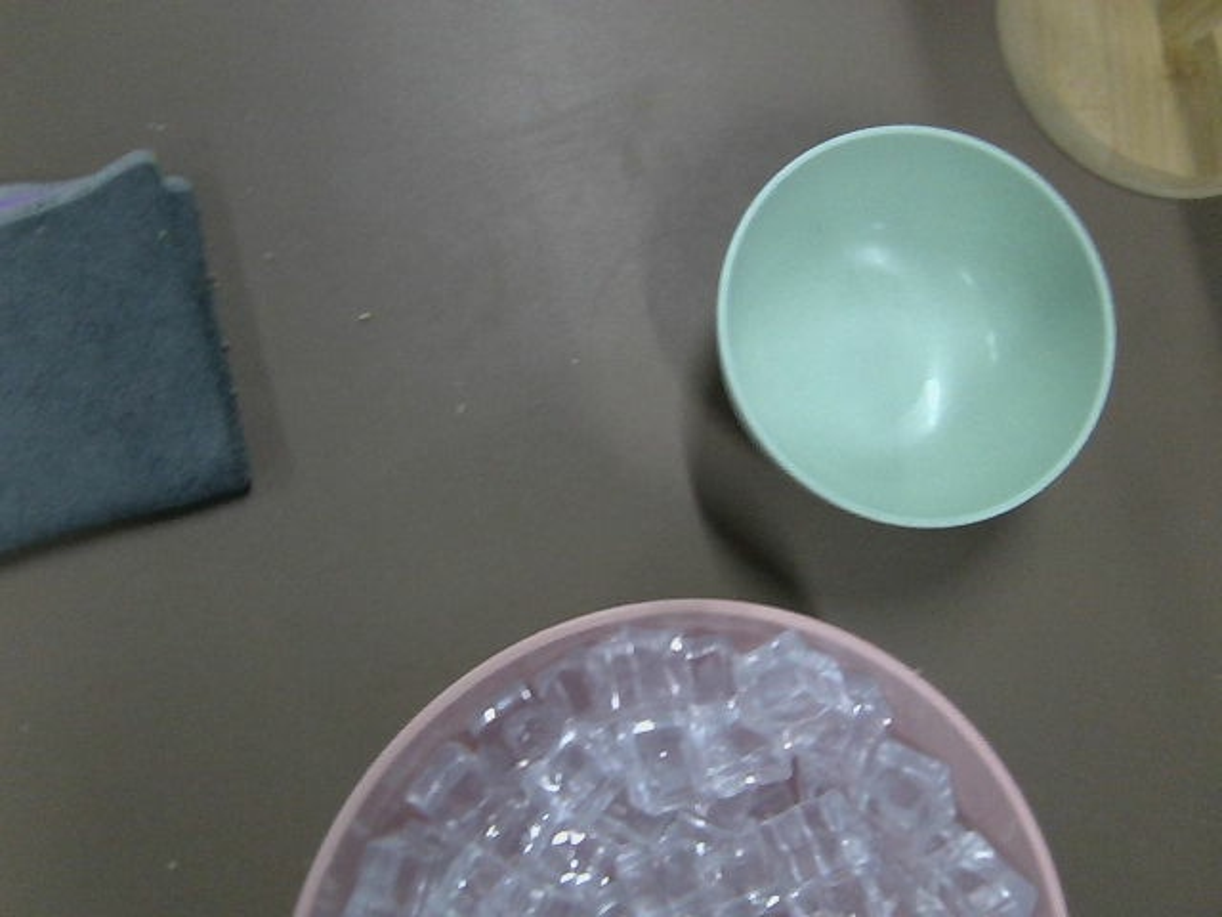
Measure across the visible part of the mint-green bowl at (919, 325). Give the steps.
Actual size ≈ 13.6 cm
Opposite edges: (916, 127), (916, 526)
Apparent size = 526 − 127 = 399 px
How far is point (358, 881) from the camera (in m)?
0.24
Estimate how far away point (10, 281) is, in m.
0.31
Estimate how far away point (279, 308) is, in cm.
33.0
